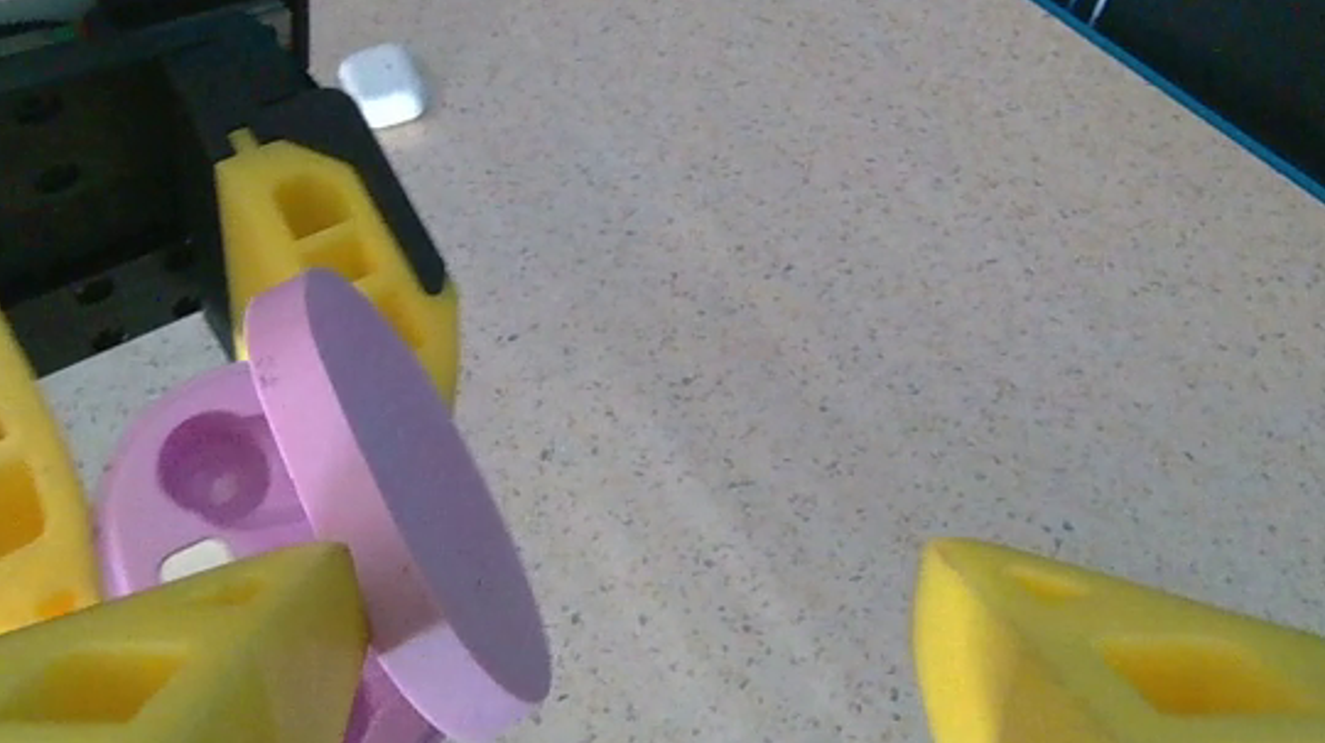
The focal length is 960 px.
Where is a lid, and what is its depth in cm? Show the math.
Location: (398, 491)
Endpoints: (286, 282), (508, 725)
Span in the image = sqrt((508 - 286)^2 + (725 - 282)^2) = 496 px
Real span ≈ 5.6 cm
Distance from the camera = focal length * real span / span in the image = 960 * 5.6 / 496 = 10.8 cm
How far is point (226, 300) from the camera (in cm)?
16.8
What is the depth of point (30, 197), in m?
0.152
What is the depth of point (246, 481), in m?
0.123
